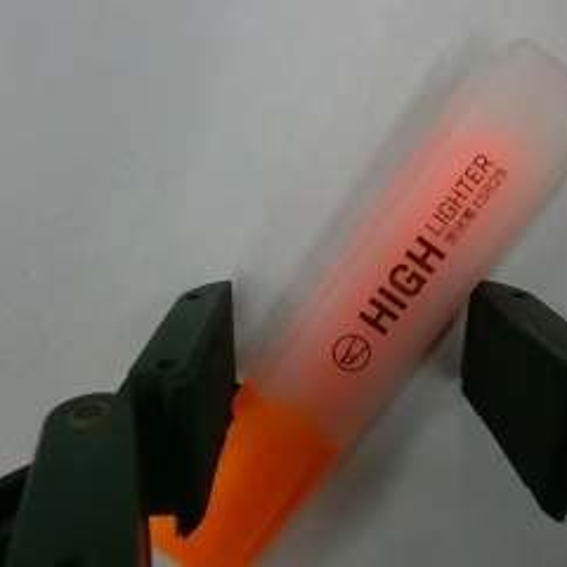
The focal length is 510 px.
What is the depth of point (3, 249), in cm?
10.8
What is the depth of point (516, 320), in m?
0.08
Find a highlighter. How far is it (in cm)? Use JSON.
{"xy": [478, 178], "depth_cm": 9.1}
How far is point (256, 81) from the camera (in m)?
0.10
